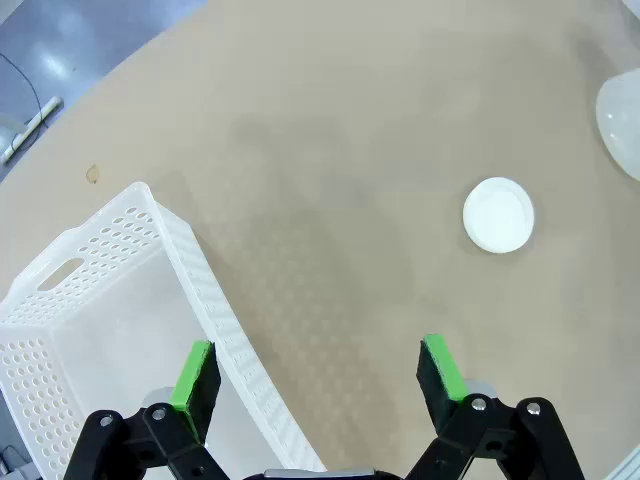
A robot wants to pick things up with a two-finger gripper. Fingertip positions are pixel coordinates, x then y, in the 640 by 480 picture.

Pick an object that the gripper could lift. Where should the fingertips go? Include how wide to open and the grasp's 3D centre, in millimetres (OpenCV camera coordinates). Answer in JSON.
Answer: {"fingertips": [[472, 172], [520, 262]], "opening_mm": 75, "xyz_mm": [130, -22, 240]}

